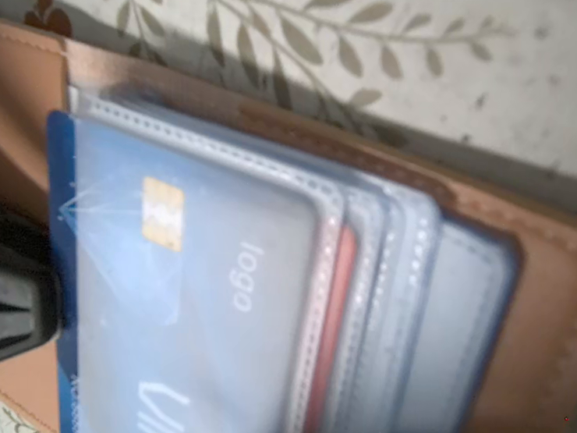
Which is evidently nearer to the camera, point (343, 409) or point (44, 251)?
point (343, 409)

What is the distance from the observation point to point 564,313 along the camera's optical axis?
67 millimetres

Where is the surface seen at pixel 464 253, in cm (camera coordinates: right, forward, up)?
(2.3, 7.0, -0.5)

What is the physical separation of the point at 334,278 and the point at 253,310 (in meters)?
0.017

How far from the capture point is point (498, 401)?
0.075m

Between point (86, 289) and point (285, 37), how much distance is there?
0.066 meters

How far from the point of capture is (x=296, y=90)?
0.082 metres

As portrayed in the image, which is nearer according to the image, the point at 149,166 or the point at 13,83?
the point at 149,166

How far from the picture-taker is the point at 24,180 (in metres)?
0.124

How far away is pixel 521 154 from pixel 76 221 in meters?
0.084

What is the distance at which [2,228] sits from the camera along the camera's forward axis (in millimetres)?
119

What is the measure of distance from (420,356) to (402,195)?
0.023m

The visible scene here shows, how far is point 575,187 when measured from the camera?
0.063 meters

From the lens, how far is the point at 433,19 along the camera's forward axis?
67 millimetres

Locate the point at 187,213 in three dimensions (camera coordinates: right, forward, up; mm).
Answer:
(-18, 91, 1)

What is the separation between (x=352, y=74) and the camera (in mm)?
76

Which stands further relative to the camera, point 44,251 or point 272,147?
point 44,251

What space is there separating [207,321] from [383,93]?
4.8cm

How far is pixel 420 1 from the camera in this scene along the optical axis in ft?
0.221

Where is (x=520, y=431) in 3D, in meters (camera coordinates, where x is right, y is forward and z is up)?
(0.033, 0.074, -0.028)

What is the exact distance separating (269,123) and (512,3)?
0.038 meters
